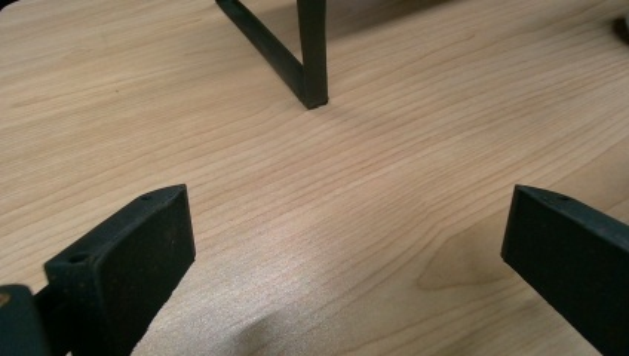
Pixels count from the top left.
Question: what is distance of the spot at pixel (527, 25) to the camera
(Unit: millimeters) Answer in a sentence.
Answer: The spot at pixel (527, 25) appears at a camera distance of 193 millimeters.

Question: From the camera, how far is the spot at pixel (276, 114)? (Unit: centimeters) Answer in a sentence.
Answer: The spot at pixel (276, 114) lies at roughly 15.4 centimeters from the camera.

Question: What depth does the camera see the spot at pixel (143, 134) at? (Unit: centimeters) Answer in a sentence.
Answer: The z-distance from the camera to the spot at pixel (143, 134) is 15.4 centimeters.

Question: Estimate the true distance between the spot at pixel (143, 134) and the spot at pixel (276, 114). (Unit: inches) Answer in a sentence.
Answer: A string stretched from the spot at pixel (143, 134) to the spot at pixel (276, 114) would measure 2.5 inches.

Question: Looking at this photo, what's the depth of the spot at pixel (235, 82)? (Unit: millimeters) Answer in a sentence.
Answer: Looking through the camera, the spot at pixel (235, 82) is about 176 millimeters away.

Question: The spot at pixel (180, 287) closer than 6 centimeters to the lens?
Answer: nope

